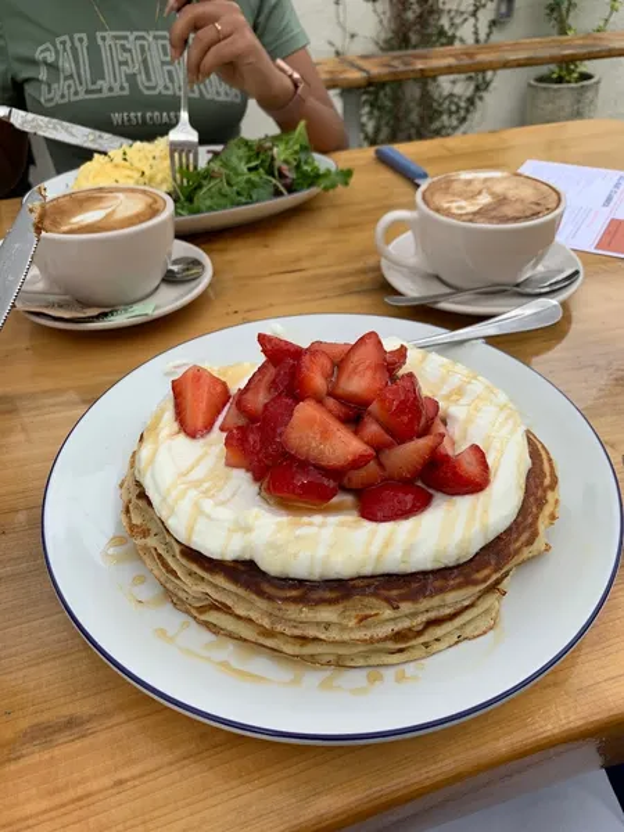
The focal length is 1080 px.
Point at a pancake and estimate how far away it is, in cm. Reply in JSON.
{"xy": [345, 603], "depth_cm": 52.8}
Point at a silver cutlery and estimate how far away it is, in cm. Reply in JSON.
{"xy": [520, 289], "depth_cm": 75.8}
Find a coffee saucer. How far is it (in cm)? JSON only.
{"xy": [479, 300], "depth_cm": 75.9}
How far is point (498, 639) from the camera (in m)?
0.526
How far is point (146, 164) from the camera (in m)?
0.910
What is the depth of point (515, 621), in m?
0.532
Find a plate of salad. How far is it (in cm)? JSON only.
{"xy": [233, 180], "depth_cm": 88.2}
